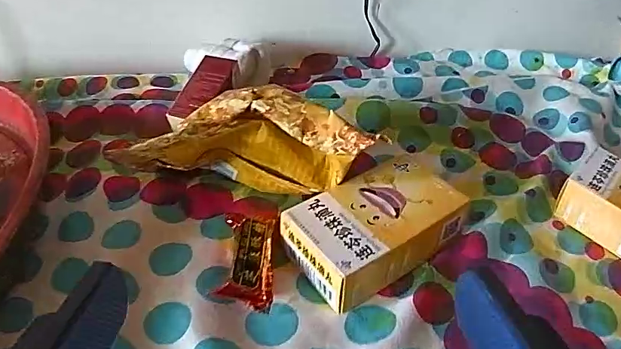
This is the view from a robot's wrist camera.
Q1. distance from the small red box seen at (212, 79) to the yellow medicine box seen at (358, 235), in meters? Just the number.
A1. 0.165

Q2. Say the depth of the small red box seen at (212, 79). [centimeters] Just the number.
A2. 32.2

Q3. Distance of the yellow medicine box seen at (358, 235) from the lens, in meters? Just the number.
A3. 0.211

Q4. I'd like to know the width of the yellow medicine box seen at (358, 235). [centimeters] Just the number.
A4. 5.6

